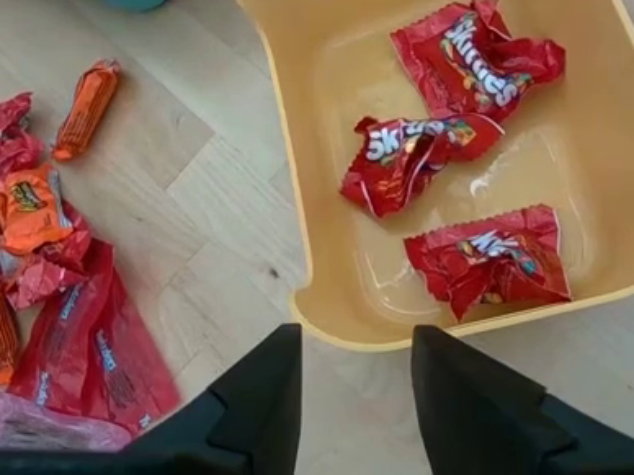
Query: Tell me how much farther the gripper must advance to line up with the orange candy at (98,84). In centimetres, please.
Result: 26.1 centimetres
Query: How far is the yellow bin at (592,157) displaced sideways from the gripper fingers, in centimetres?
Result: 11.6 centimetres to the right
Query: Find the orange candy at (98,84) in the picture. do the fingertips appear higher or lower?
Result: Lower
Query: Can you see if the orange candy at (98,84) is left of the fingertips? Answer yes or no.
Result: Yes
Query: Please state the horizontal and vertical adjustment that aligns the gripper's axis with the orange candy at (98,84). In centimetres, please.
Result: 14.9 centimetres to the left, then 3.8 centimetres up
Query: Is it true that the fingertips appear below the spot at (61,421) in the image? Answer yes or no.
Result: No
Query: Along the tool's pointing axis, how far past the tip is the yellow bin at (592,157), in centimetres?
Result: 13.9 centimetres
